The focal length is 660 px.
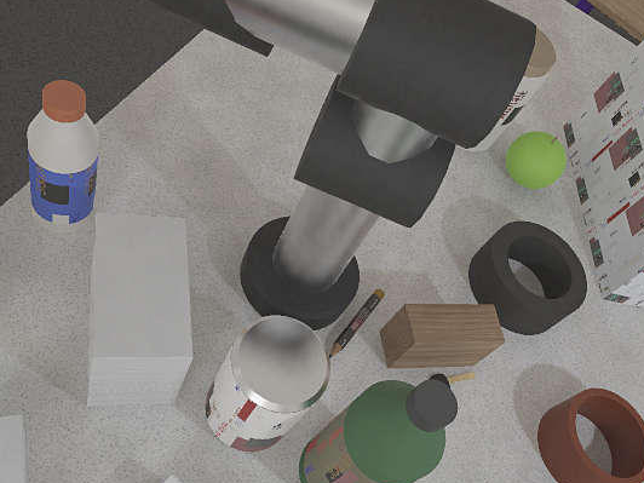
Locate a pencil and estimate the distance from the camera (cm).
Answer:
[357,322], 62.4 cm

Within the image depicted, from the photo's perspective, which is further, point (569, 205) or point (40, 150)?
point (569, 205)

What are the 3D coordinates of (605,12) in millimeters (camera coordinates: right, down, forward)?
(871, -701, 2043)

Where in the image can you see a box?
(138, 310)

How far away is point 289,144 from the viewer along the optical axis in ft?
2.395

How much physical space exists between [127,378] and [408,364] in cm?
26.5

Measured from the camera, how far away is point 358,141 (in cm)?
43.7

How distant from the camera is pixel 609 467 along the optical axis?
25.24 inches

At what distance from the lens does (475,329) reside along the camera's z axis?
0.600 metres

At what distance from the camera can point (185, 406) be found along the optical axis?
53.9 cm

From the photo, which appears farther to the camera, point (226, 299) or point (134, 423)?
point (226, 299)

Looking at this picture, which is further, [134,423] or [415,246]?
[415,246]

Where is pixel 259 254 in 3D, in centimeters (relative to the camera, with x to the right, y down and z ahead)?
(-5.7, 1.2, 59.9)

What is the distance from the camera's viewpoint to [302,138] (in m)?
0.741

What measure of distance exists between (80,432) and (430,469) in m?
0.265

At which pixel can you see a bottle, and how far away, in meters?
(63, 159), 0.503 meters

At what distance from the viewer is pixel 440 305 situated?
0.602 m

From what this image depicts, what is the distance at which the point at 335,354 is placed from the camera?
604 mm

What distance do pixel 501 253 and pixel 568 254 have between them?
8.6 centimetres

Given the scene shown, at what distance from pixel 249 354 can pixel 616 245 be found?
492 mm
